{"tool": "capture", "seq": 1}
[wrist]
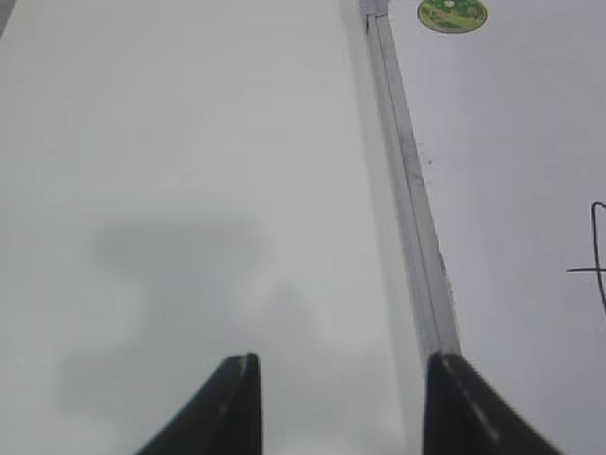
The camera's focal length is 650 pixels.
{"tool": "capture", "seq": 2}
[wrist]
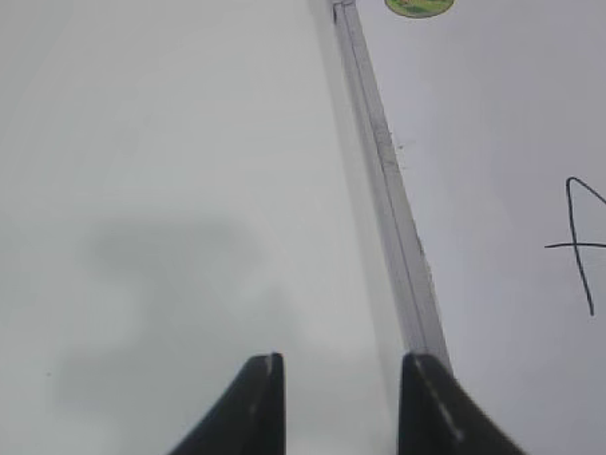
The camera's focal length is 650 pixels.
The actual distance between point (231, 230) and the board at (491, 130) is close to 17 centimeters.
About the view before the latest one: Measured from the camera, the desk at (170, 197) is 38 centimeters away.
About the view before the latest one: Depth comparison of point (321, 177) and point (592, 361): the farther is point (321, 177).
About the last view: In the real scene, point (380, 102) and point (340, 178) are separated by 6 centimeters, point to point.
